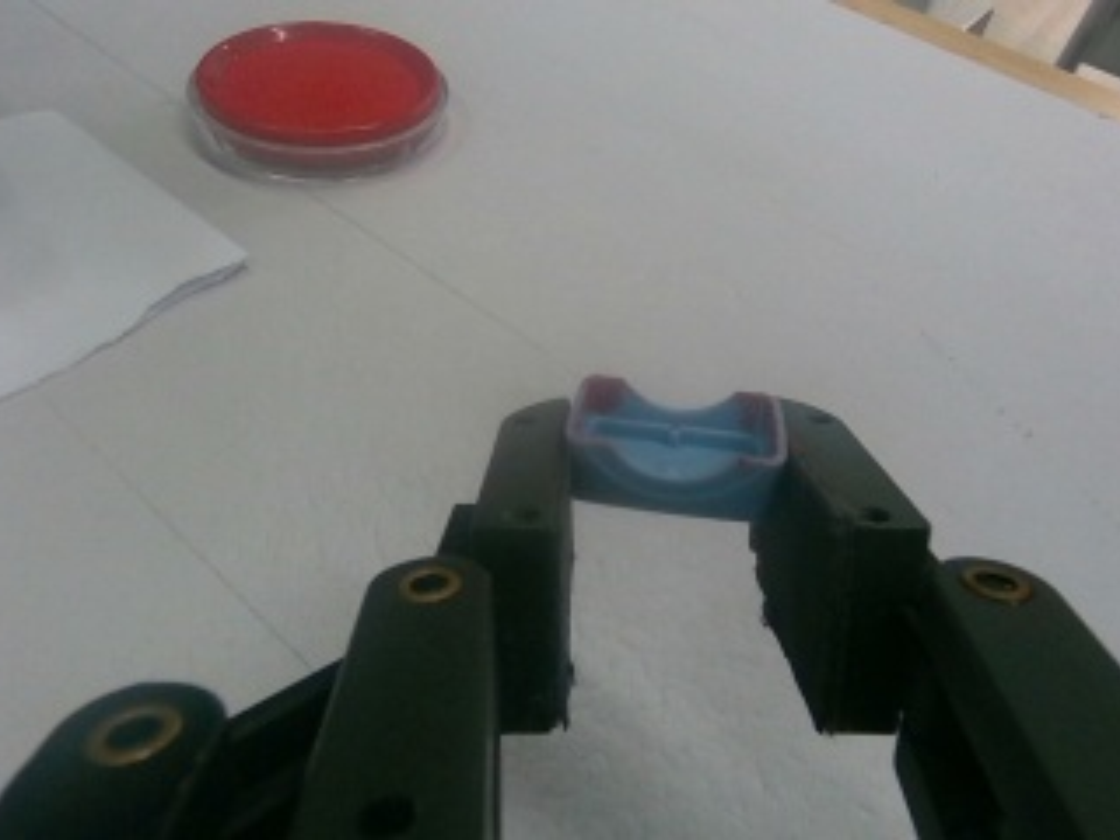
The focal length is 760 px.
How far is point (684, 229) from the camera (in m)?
0.24
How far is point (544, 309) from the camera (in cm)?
20.8
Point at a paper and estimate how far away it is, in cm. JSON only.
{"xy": [71, 250], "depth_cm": 19.1}
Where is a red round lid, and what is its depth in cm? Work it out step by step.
Pixel: (313, 82)
Edges: (194, 84), (442, 84)
Apparent size = 442 - 194 = 248 px
Physical size: about 7.5 cm
Distance = focal length * physical size / apparent size = 760 * 7.5 / 248 = 23.0 cm
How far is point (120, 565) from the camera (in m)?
0.14
